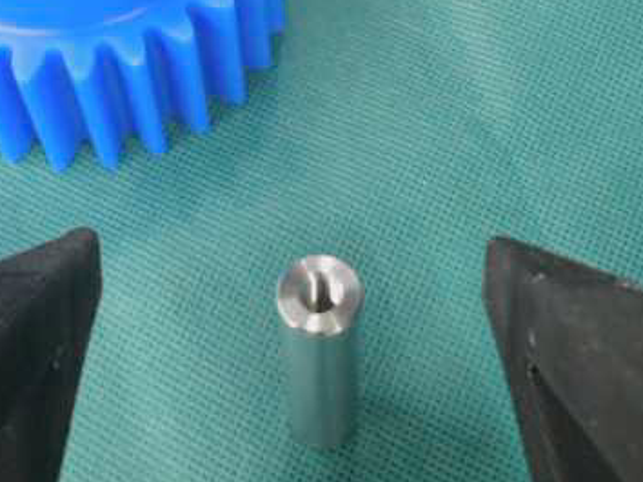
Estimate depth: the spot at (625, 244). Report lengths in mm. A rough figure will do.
215
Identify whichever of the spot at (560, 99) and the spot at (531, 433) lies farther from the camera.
spot at (560, 99)
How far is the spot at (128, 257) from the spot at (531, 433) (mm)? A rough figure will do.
96
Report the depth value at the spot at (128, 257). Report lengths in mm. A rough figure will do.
215
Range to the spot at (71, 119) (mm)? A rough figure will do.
215
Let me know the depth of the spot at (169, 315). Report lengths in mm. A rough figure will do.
210
